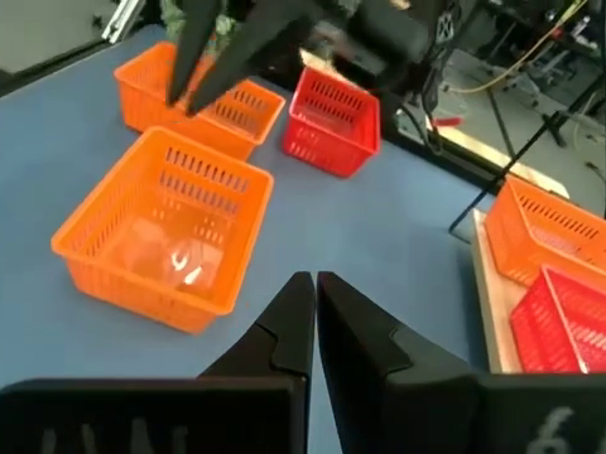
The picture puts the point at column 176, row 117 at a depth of 37.9 cm.
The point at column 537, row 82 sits 386.3 cm from the camera.
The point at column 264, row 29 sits 20.7 cm from the camera.
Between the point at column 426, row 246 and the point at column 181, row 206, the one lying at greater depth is the point at column 426, row 246.
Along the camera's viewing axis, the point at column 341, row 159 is 47.3 cm out.
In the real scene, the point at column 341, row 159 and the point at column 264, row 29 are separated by 27.5 cm, point to point.
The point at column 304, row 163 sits 48.5 cm from the camera.
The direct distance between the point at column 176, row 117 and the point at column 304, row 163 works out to 16.3 cm.
